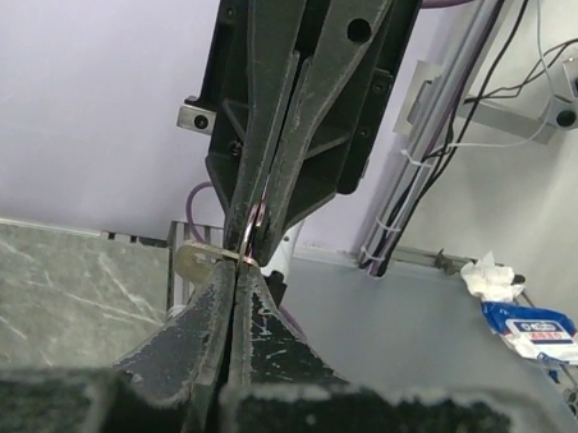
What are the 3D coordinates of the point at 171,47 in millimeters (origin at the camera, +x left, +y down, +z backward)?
(141, -202, -651)

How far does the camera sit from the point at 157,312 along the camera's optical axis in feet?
2.060

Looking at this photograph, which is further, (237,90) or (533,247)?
(533,247)

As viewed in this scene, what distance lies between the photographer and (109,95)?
2.193 ft

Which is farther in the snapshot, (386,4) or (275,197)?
(386,4)

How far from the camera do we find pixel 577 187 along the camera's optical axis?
42.38 inches

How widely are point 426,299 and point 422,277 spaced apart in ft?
0.181

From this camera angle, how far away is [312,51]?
0.175m

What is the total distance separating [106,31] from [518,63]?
547mm

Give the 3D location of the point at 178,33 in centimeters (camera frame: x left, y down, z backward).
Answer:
(13.2, -21.6, -64.4)

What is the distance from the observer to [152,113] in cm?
69.0

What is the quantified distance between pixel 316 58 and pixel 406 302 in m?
0.668

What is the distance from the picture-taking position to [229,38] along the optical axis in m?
0.210

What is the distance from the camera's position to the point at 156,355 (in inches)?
3.34

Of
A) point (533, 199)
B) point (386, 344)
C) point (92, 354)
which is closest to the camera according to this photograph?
point (92, 354)

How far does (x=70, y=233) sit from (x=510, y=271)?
0.665 m

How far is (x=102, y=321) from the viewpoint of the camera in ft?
1.934

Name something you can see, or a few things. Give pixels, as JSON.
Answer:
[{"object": "small silver metal key", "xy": [198, 261]}, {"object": "thin silver wire keyring", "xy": [253, 225]}]
